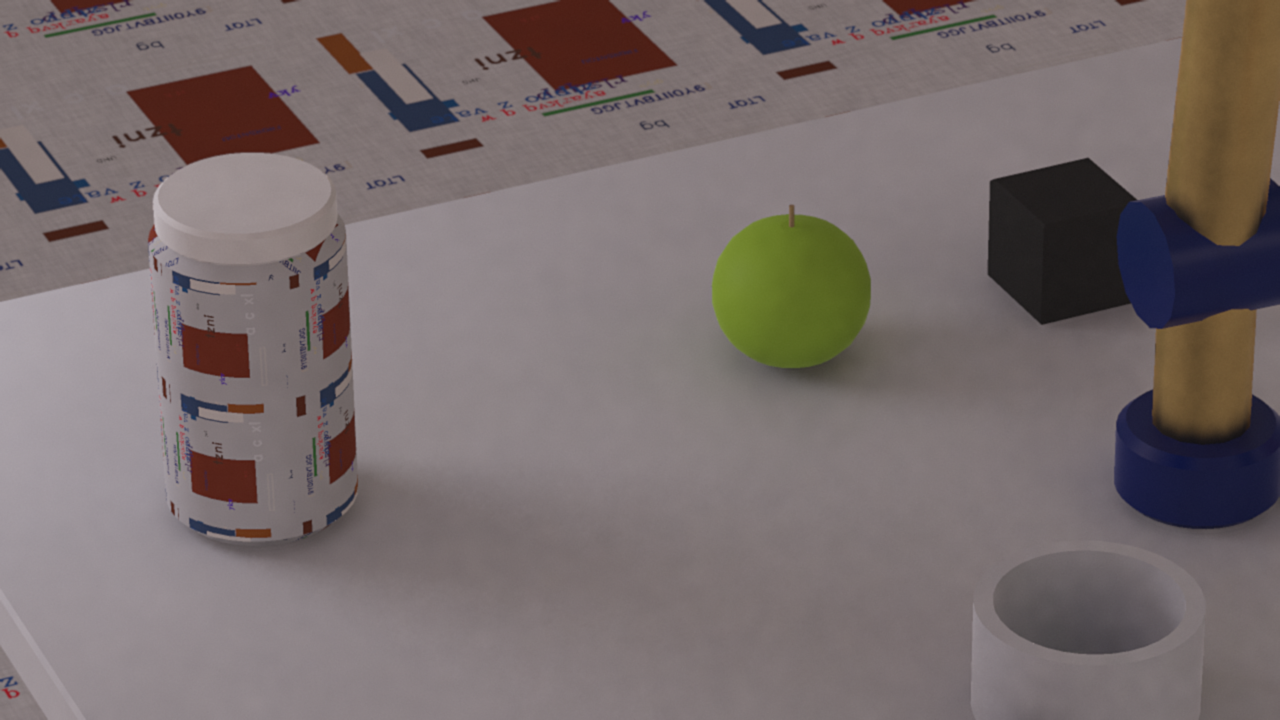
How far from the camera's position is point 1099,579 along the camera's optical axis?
1.98m

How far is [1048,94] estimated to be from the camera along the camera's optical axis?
242.7 centimetres

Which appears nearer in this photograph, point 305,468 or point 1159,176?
point 305,468

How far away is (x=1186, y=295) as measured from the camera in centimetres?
201.5

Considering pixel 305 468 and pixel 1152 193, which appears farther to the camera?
pixel 1152 193

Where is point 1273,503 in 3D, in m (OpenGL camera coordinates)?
(0.268, -0.061, -2.082)

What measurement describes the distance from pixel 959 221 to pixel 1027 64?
154.5 centimetres

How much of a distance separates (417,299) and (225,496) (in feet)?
0.75

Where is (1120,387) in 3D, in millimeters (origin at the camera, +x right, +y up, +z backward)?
(213, -12, -2177)

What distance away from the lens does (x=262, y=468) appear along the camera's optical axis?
204.5 cm

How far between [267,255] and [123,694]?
187 millimetres

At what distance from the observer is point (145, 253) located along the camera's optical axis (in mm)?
3592

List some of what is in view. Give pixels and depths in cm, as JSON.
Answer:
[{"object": "cube", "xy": [1057, 239], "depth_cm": 220.6}]

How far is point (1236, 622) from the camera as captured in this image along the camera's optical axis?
6.595 feet

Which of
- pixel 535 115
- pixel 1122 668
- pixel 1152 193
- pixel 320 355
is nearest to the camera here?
pixel 1122 668

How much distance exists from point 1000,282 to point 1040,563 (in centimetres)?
30.9

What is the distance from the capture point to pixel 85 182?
3690mm

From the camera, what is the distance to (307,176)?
2.04 metres
